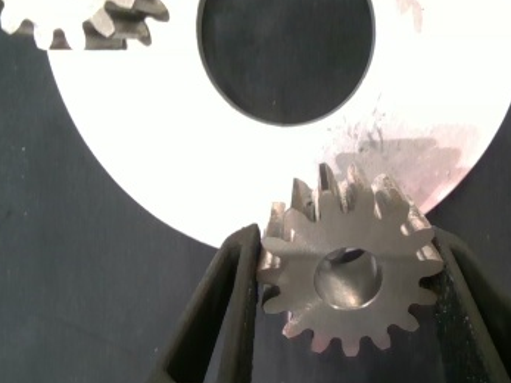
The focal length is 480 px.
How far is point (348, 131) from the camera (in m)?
0.150
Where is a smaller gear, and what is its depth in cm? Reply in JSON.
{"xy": [97, 19], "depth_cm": 10.7}
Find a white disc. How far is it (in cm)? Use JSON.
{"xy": [202, 162], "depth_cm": 15.3}
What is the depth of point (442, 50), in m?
0.140
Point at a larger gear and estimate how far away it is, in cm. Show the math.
Location: (346, 274)
Edges: (262, 243), (421, 278)
Span in the image = sqrt((421 - 262)**2 + (278 - 243)**2) = 163 px
Actual span ~ 3.7 cm
Depth = focal length * actual span / span in the image = 480 * 3.7 / 163 = 10.9 cm
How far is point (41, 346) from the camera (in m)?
0.188
